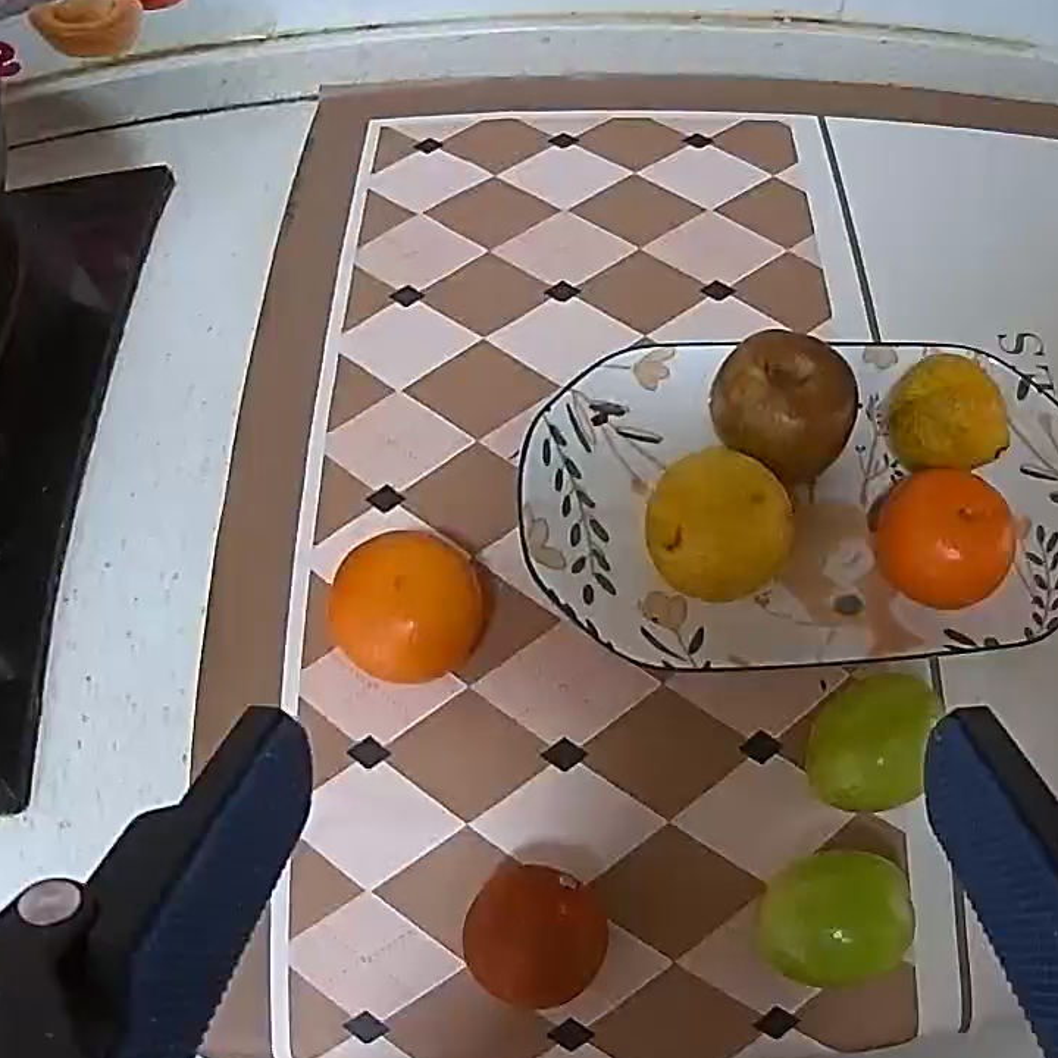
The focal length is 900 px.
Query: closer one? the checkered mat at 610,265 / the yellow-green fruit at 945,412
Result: The yellow-green fruit
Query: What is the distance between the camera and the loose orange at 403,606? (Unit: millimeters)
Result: Approximately 348 mm
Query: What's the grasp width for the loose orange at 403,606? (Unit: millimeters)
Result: Approximately 67 mm
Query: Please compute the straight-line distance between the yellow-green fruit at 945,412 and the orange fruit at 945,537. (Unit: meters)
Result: Approximately 0.060 m
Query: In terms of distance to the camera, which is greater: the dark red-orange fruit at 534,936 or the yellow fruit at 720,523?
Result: The yellow fruit
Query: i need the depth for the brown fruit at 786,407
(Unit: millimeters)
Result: Approximately 374 mm
